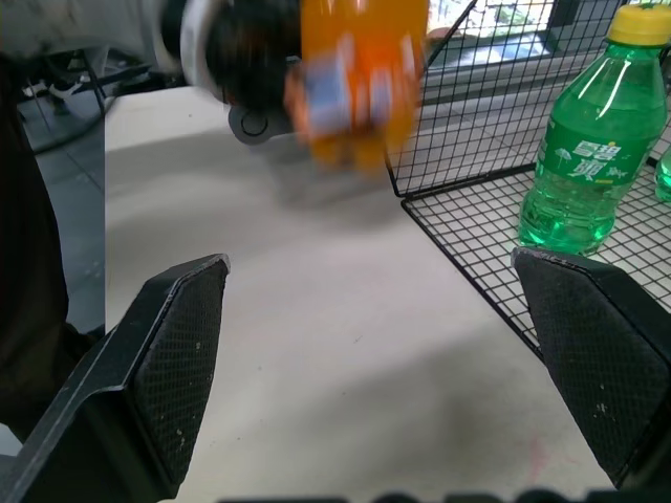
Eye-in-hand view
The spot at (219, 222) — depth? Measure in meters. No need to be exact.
0.34 m
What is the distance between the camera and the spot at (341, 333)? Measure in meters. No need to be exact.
0.25 m
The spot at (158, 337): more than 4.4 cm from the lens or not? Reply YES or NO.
YES
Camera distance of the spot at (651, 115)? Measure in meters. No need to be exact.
0.23 m
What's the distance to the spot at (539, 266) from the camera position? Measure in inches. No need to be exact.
4 in
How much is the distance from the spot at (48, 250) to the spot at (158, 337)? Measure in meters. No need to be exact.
0.74 m
